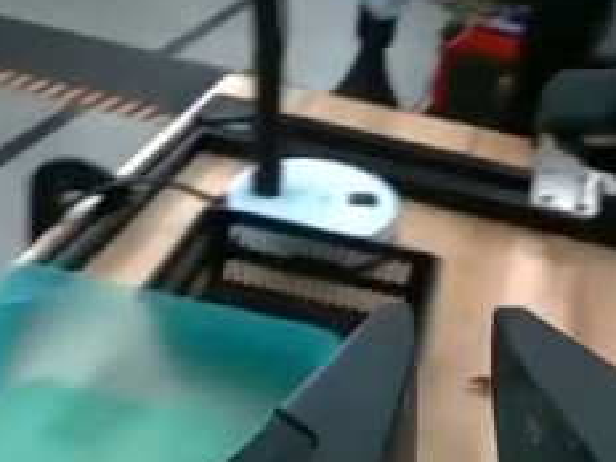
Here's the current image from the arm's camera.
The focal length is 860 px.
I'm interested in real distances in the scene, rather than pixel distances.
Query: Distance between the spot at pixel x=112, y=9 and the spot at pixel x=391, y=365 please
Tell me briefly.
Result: Around 365.8 cm.
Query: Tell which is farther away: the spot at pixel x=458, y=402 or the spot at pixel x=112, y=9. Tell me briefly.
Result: The spot at pixel x=112, y=9 is further away.
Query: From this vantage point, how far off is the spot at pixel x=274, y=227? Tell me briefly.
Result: 55.3 cm or so.
